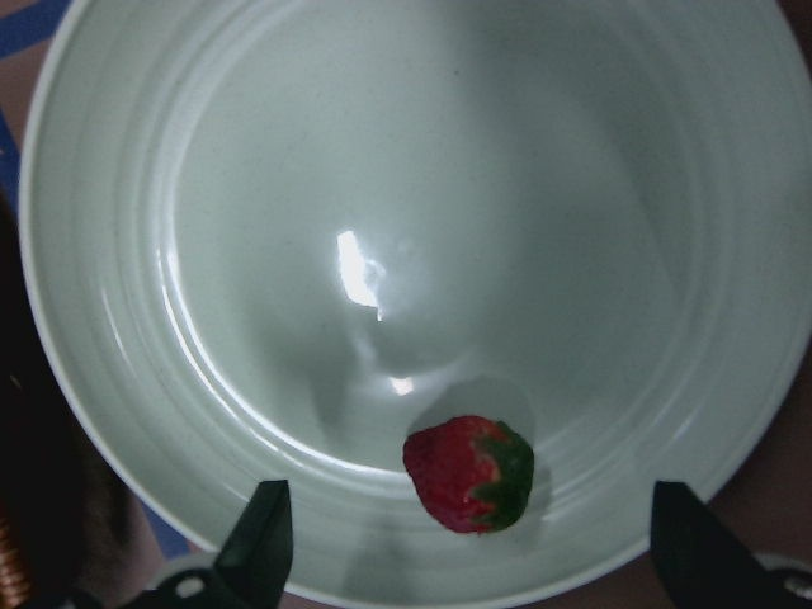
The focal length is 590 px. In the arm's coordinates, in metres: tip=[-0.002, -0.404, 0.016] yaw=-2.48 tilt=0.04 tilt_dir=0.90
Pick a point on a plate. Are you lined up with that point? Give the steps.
Plate: at (325, 229)
Spot straight below the gripper: (455, 517)
Gap right in the picture ≈ -0.035 m
Gap up in the picture ≈ 0.078 m
Picture right, in the arm's axes = (cos(yaw), sin(yaw)) = (cos(-2.48), sin(-2.48)) = (-0.789, -0.614)
Picture up, in the arm's axes = (-sin(yaw), cos(yaw)) = (0.614, -0.789)
Move = gap right × picture right + gap up × picture up = -0.035 × (-0.789, -0.614) + 0.078 × (0.614, -0.789) = (0.076, -0.040) m
New position = tip + move = (-0.002, -0.404) + (0.076, -0.040) = (0.074, -0.444) m
Length of the move = √(0.076² + (-0.040)²) = 0.086 m
Lined up (within 0.02 m)? 0.086 ≥ 0.02, so no
